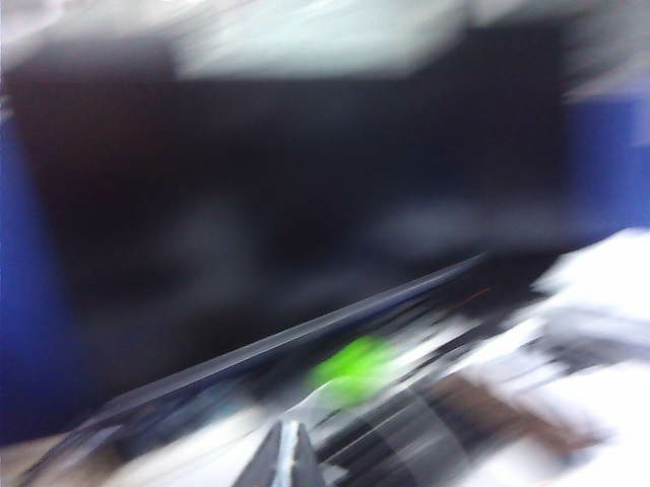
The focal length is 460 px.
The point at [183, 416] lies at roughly 24.0 in from the camera.
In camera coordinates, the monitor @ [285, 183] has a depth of 21.7 in.
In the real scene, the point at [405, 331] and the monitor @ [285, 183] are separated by 16.6 in, point to point.
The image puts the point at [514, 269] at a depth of 33.9 in.
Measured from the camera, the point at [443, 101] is 26.4 in away.
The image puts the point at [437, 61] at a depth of 25.4 in.
